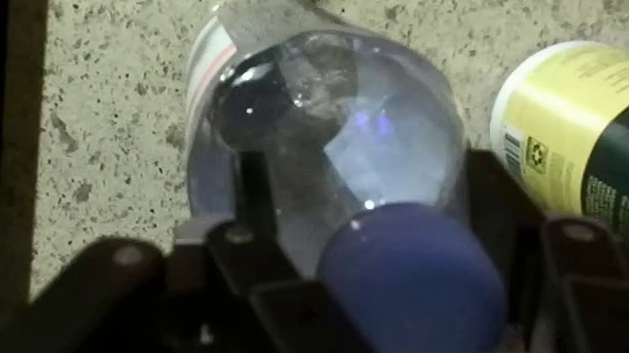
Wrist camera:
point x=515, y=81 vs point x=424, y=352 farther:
point x=515, y=81
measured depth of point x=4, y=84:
34.2 centimetres
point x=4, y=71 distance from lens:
34.0 centimetres
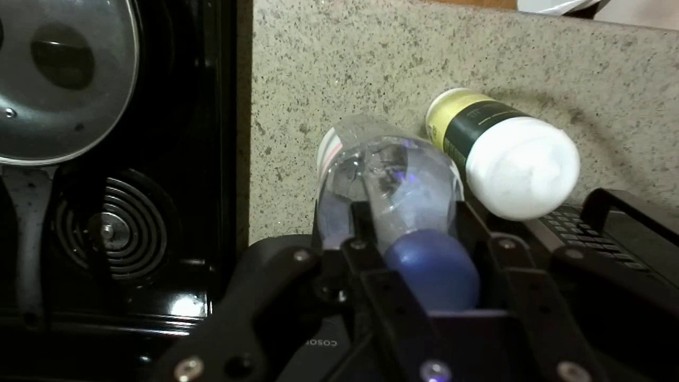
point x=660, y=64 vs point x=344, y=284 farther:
point x=660, y=64
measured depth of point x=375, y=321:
8.7 centimetres
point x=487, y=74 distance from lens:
48.6 centimetres
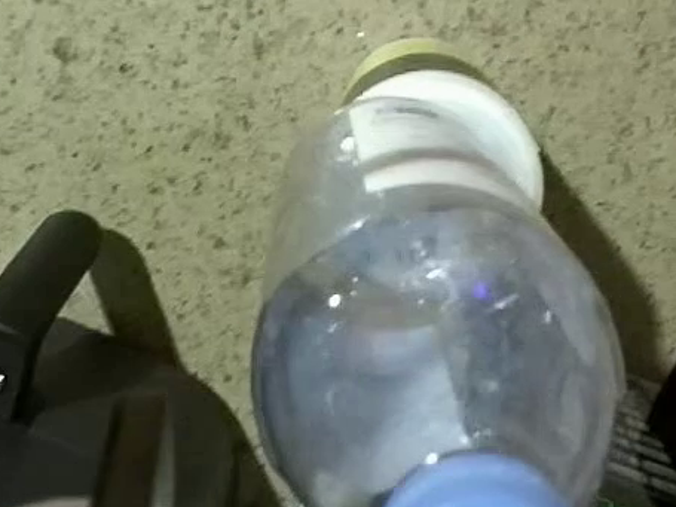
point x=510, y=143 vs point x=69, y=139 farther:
point x=69, y=139
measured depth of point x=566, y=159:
61.5 centimetres
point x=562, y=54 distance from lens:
60.1 centimetres
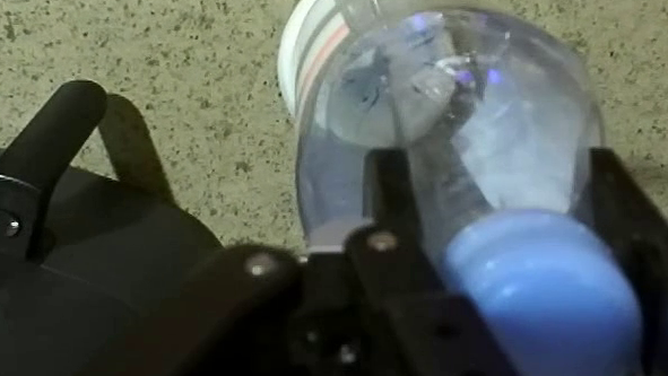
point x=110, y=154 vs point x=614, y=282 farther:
point x=110, y=154
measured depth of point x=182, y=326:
10.7 centimetres
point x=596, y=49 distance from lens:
58.5 centimetres
